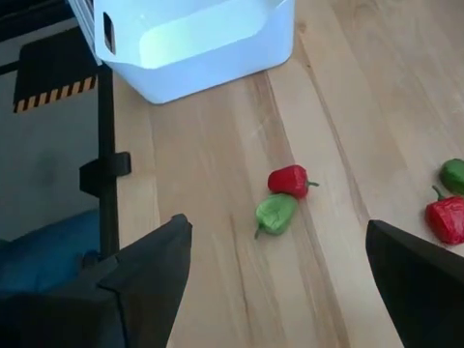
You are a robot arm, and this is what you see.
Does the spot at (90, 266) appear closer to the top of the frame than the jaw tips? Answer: no
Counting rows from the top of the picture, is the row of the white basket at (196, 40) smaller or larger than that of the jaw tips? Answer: smaller
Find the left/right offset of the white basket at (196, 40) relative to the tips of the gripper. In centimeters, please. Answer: left by 8.2 cm
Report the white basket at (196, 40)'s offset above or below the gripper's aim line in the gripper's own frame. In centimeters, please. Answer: up by 7.7 cm
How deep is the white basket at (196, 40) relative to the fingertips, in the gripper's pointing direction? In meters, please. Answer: 0.320 m
